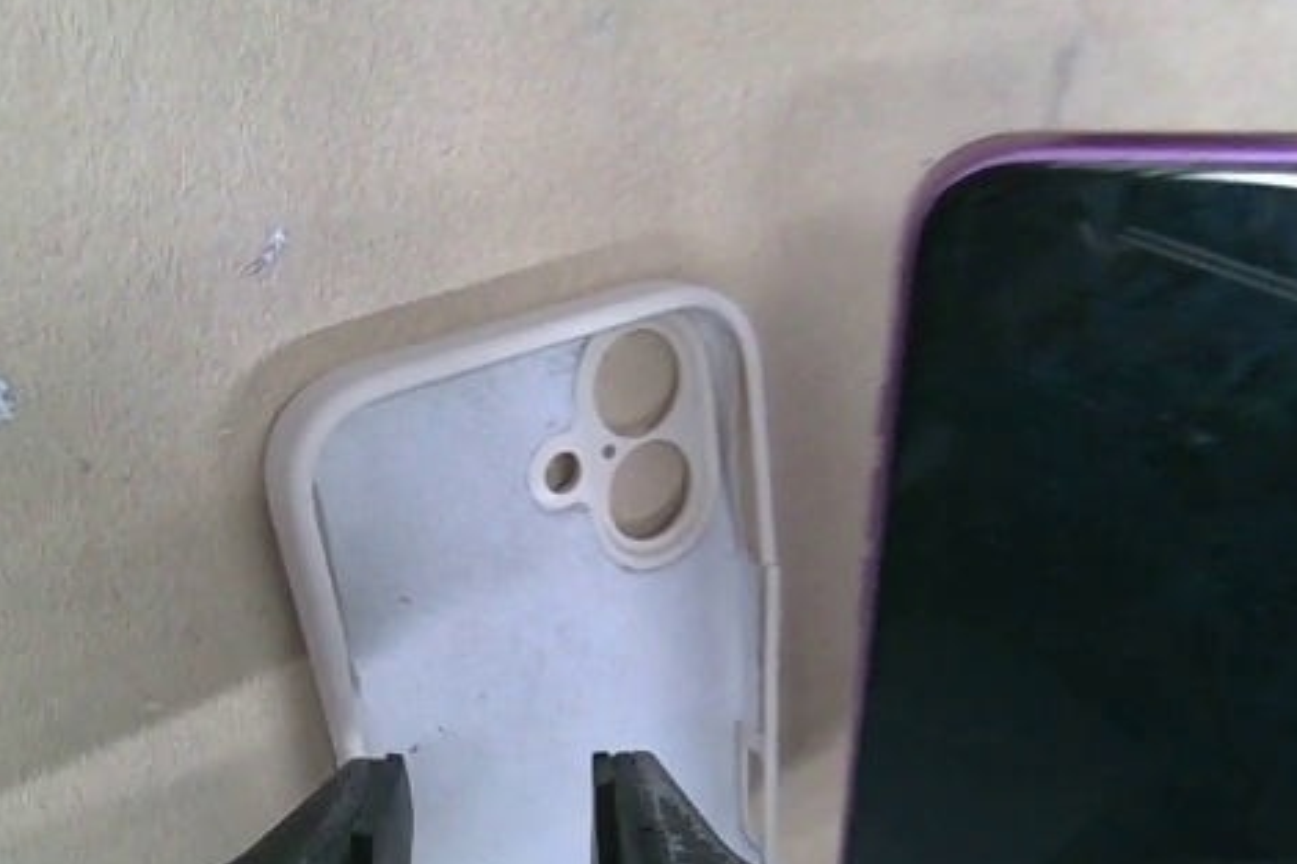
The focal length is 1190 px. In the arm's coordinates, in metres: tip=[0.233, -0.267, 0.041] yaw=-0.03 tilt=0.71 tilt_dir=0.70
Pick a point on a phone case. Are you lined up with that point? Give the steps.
Phone case: at (536, 608)
Going straight down, the gripper lands at: (390, 675)
Offset right in the picture ≈ 0.025 m
Offset up in the picture ≈ 0.005 m
Picture right, in the arm's axes = (cos(yaw), sin(yaw)) = (cos(-0.03), sin(-0.03)) = (1.000, -0.030)
Picture up, in the arm's axes = (-sin(yaw), cos(yaw)) = (0.030, 1.000)
Move = offset right × picture right + offset up × picture up = 0.025 × (1.000, -0.030) + 0.005 × (0.030, 1.000) = (0.025, 0.004) m
Target = tip + move = (0.233, -0.267) + (0.025, 0.004) = (0.258, -0.263) m
Length of the move = √(0.025² + 0.004²) = 0.025 m
Lined up (within 0.02 m)? 0.025 ≥ 0.02, so no
